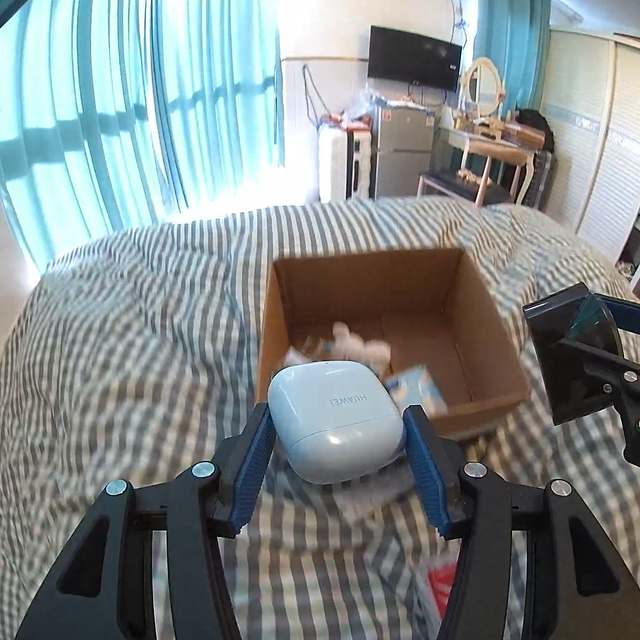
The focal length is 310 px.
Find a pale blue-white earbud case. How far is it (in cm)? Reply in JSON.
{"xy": [335, 420], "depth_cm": 9.8}
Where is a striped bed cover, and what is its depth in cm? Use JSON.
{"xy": [126, 341], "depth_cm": 30.3}
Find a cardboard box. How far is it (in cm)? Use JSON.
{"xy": [479, 311], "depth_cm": 30.0}
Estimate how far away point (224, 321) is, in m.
0.387
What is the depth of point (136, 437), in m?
0.214
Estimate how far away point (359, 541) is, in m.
0.216
